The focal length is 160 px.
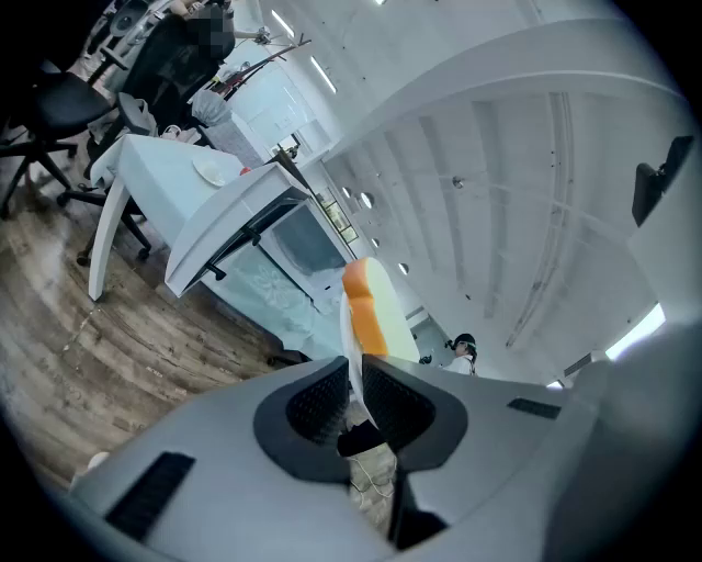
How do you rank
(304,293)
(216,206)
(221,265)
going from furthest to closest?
(304,293), (221,265), (216,206)

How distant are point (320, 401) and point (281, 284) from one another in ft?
1.702

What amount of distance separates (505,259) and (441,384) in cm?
388.9

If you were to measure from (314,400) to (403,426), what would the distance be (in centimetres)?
4.9

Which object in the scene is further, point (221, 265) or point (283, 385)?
point (221, 265)

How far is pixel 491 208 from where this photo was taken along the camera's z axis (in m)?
2.250

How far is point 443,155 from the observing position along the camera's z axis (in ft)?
7.917

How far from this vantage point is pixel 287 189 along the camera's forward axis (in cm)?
16.6

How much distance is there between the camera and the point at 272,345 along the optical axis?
1256mm

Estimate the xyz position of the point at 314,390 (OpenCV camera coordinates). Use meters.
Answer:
(-0.020, 0.056, 0.073)

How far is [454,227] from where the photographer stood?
11.084ft

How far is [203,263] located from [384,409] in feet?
0.802

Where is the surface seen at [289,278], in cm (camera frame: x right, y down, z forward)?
(-24.9, -0.2, 61.8)

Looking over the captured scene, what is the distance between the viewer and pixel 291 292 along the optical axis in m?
0.570

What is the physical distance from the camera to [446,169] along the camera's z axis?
2.569m

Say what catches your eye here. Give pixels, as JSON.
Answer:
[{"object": "microwave", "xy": [298, 238]}, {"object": "thin plate", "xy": [349, 334]}, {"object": "food", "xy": [372, 307]}]

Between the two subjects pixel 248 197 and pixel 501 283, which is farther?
pixel 501 283

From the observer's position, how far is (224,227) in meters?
0.158
